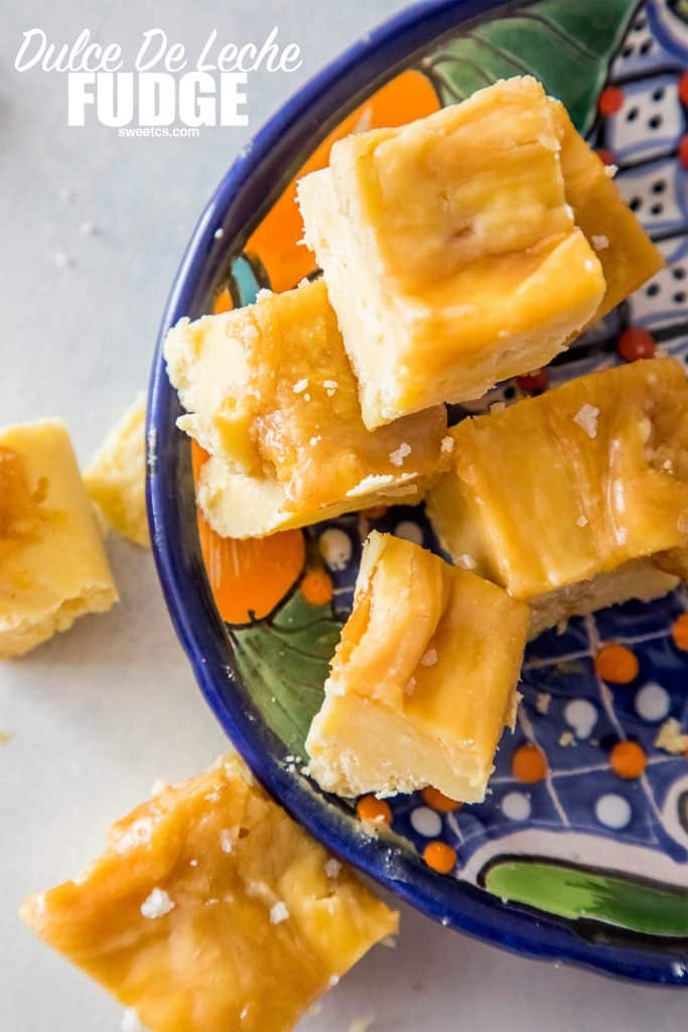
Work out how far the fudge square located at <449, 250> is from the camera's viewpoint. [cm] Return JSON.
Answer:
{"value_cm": 17.7}
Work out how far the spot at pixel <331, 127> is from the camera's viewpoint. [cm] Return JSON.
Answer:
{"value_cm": 20.7}
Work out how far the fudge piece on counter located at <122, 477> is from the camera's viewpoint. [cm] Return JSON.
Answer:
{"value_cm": 22.6}
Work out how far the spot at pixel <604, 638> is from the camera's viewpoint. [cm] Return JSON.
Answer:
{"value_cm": 22.3}
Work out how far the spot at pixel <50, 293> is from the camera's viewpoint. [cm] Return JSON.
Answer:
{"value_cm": 23.2}
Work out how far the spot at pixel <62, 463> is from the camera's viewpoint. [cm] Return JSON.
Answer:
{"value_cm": 21.6}
